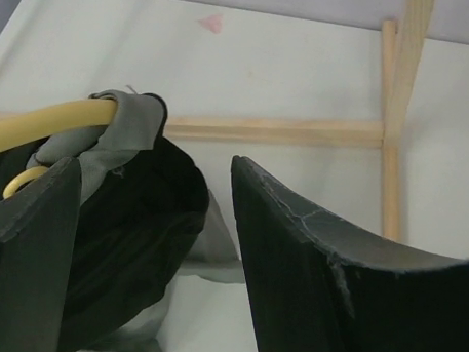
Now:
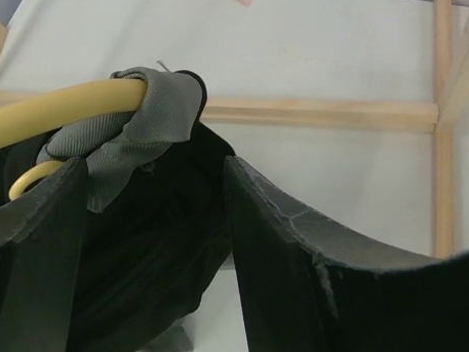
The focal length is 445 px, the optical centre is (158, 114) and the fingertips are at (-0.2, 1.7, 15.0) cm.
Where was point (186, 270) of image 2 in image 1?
[151, 263]
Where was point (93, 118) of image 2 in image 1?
[73, 131]
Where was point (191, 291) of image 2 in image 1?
[157, 281]
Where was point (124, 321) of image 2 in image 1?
[92, 304]
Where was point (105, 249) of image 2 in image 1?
[83, 242]
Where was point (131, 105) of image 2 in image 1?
[105, 120]
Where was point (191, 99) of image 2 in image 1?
[153, 116]
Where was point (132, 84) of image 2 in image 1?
[106, 103]
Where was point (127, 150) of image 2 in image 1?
[101, 157]
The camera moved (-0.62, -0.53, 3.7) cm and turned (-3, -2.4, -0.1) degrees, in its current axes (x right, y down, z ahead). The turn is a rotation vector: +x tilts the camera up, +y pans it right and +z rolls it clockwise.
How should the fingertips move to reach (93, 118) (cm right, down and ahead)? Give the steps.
Same point in image 1: (73, 131)
Lens distortion: small, but the parallax is too slight for a reliable depth
Estimated depth ≈ 14.4 cm
Right of the camera = (x − centre x) × depth / focal length = (93 − 158) × 14.4 / 445 = -2.1 cm
Down from the camera = (y − centre y) × depth / focal length = (118 − 114) × 14.4 / 445 = 0.1 cm
Offset = (right, down, depth) − fingertips = (-2.1, 0.1, 14.4) − (-0.2, 1.7, 15.0) = (-1.9, -1.6, -0.6) cm
Is that point where the fingertips would close? maybe
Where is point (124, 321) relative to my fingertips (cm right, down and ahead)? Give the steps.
Same point in image 1: (92, 304)
Lens distortion: small
Corrected for the turn = (92, 304) rotated by (3, 2.4, 0.1) degrees = (112, 276)
Shift in y = 276 − 321 = -45 px
Pixels from centre = 276 − 114 = 162 px
Depth = (focal length × move down − pixels from centre × move ahead) / shift = (445 × (-0.53) − 162 × 3.7) / (-45) = (-235.85 − 599.4) / (-45) = -835.25 / (-45) = 18.6 cm
Right of the camera = (x − centre x) × depth / focal length = (124 − 158) × 18.6 / 445 = -1.4 cm
Down from the camera = (y − centre y) × depth / focal length = (321 − 114) × 18.6 / 445 = 8.7 cm
Offset = (right, down, depth) − fingertips = (-1.4, 8.7, 18.6) − (-0.2, 1.7, 15.0) = (-1.2, 7.0, 3.6) cm
Is that point where the fingertips would close? no
